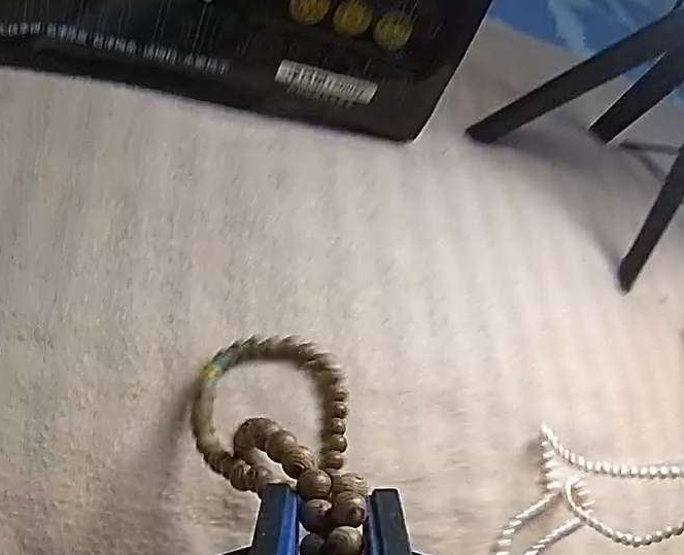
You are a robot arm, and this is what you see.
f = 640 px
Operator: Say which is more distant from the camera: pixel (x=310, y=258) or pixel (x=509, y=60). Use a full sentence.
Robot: As for pixel (x=310, y=258) and pixel (x=509, y=60), the farther away is pixel (x=509, y=60).
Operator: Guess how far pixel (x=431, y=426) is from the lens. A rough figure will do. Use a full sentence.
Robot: The range from the camera to pixel (x=431, y=426) is 234 mm.
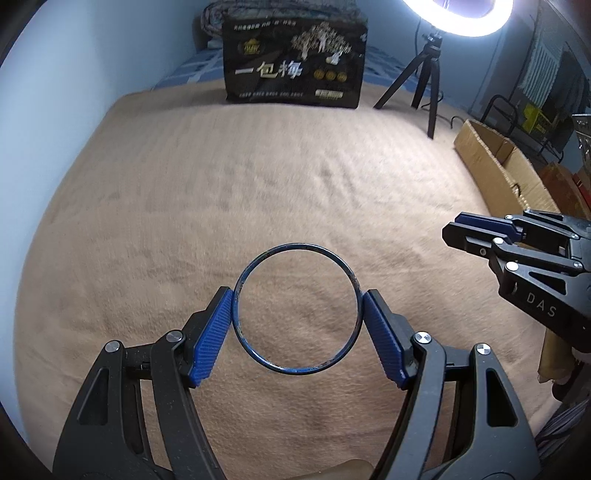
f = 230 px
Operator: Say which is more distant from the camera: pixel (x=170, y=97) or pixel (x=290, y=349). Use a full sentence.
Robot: As for pixel (x=170, y=97) and pixel (x=290, y=349), the farther away is pixel (x=170, y=97).
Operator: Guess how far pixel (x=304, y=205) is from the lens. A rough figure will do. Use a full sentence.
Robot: The range from the camera to pixel (x=304, y=205) is 219 mm.
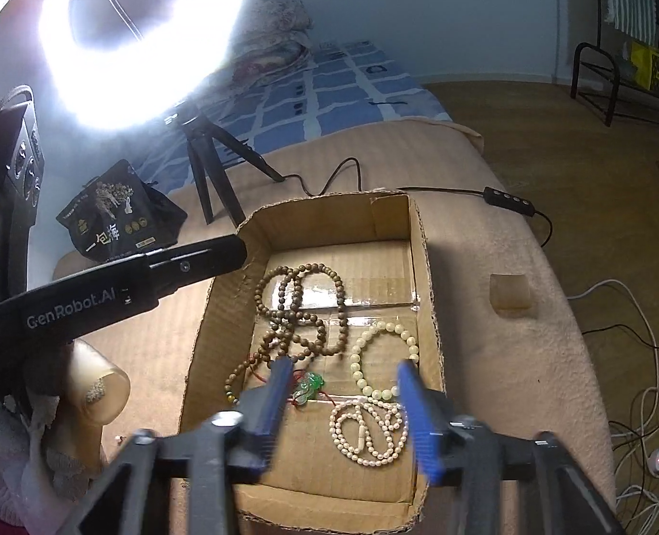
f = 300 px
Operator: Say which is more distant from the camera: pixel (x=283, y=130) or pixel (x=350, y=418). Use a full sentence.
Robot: As for pixel (x=283, y=130) and pixel (x=350, y=418), the farther away is pixel (x=283, y=130).
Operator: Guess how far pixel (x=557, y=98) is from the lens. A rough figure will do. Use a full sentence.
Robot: The range from the camera to pixel (x=557, y=98) is 1033 mm.
